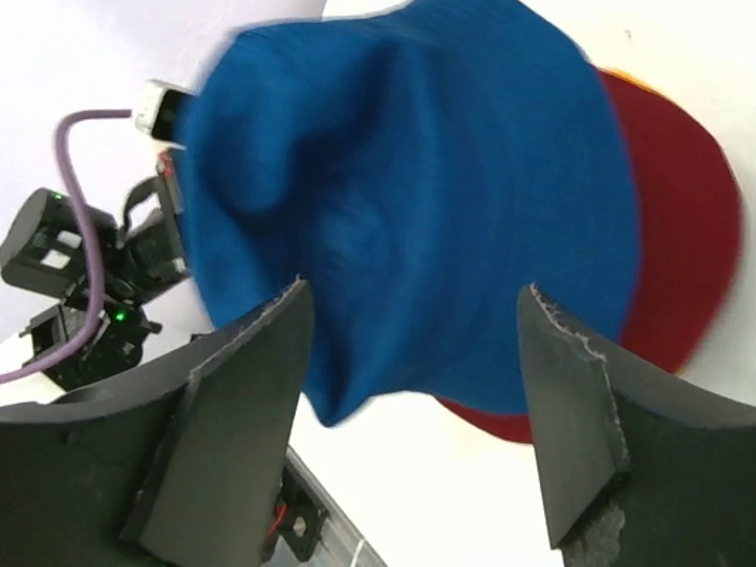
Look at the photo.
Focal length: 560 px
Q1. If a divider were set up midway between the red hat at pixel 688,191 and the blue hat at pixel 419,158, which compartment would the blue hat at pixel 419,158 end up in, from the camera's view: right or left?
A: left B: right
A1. A: left

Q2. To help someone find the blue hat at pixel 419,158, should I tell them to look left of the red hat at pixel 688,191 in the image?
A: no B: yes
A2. B: yes

